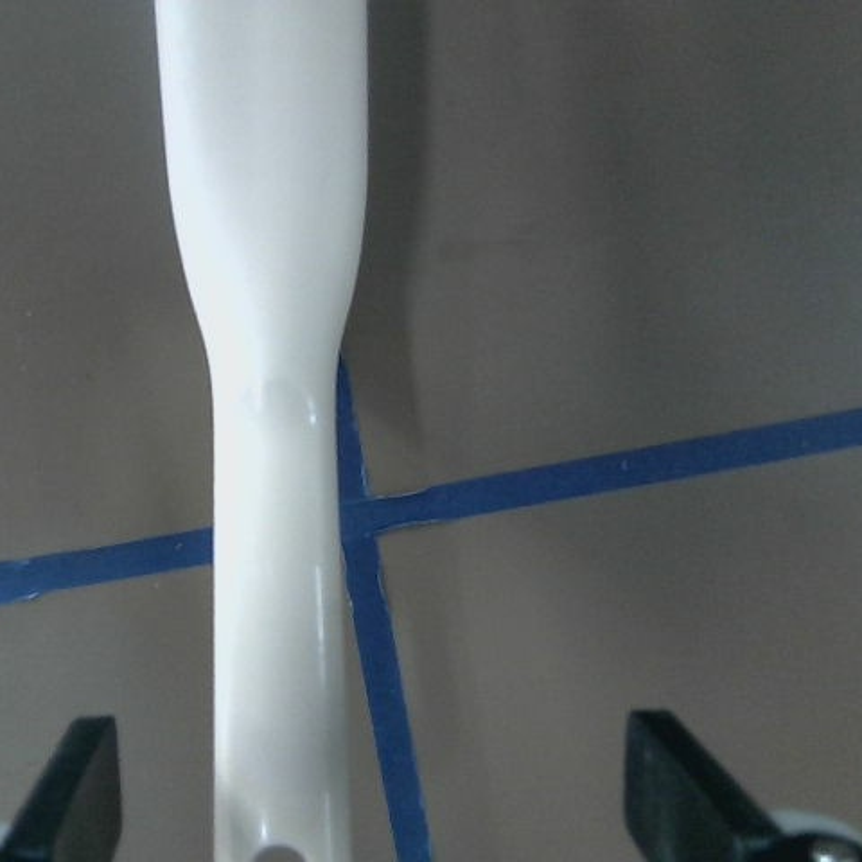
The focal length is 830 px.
left or right from the jaws to the brush handle @ [268, 451]	Left.
wrist image vertical delta from the gripper axis to the brush handle @ [268, 451]	5.5 cm up.
